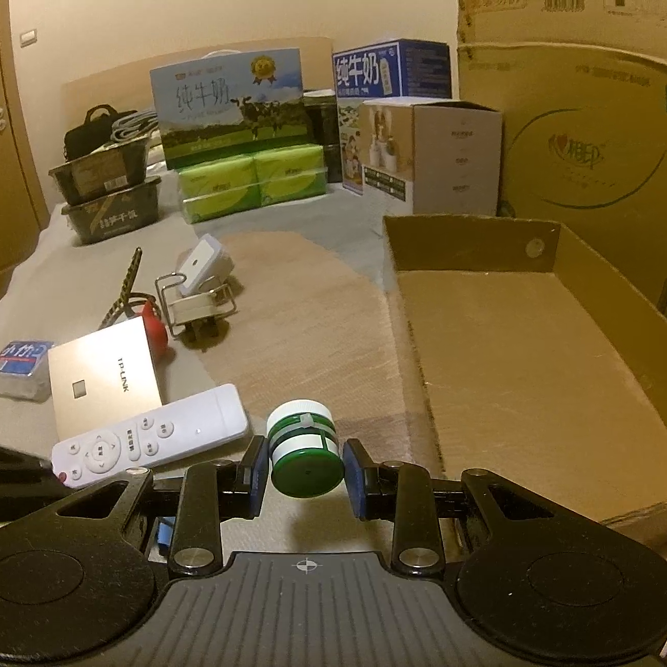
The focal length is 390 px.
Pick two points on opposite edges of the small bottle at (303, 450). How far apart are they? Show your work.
True size ~ 3.9 cm
Endpoints: (296, 400), (310, 498)
Size in pixels = sqrt((310 - 296)**2 + (498 - 400)**2) = 99 px
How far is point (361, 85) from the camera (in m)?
0.499
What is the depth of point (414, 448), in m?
0.209
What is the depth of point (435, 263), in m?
0.384
